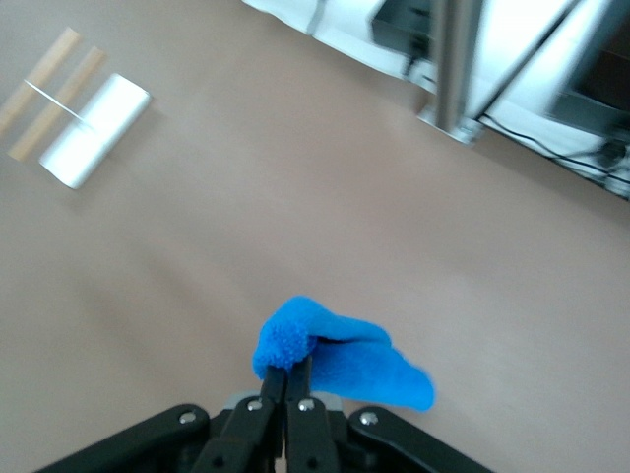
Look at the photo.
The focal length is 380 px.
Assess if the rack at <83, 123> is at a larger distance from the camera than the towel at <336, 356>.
yes
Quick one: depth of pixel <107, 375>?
Pixel <107, 375> sits about 58.1 centimetres away.
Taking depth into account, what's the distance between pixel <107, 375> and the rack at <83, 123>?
approx 50.8 centimetres
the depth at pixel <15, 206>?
The depth is 75.0 centimetres.
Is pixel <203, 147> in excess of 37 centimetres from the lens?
yes
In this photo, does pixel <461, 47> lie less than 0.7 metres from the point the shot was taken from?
yes
